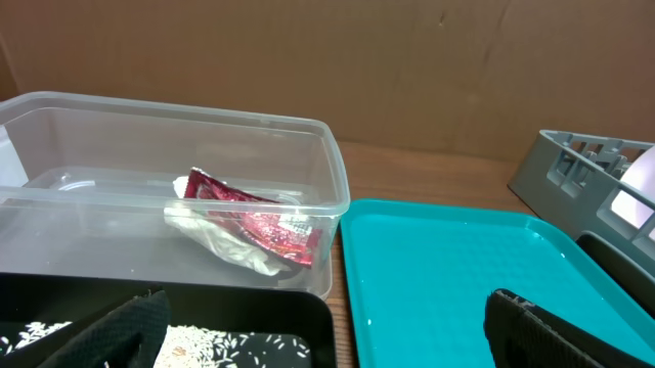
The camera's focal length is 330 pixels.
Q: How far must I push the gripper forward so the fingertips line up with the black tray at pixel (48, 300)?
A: Something like 0.103m.
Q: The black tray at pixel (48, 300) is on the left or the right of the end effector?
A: Going by the photo, left.
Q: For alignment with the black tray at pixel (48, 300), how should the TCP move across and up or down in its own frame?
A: It's 0.199m to the left and 0.105m down in the gripper's frame.
